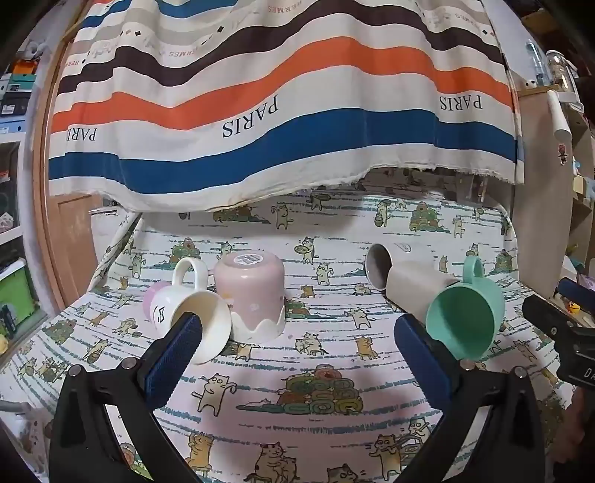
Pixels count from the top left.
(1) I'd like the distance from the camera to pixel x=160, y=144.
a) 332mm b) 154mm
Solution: a) 332mm
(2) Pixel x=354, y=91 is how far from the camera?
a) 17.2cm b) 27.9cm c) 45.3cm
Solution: b) 27.9cm
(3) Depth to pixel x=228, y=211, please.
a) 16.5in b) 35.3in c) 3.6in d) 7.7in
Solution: a) 16.5in
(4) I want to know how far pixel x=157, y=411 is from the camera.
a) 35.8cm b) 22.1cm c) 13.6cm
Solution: c) 13.6cm
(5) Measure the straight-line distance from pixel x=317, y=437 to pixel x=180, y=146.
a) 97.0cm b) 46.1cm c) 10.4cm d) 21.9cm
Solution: b) 46.1cm
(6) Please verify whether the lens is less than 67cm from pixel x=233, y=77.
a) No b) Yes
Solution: b) Yes
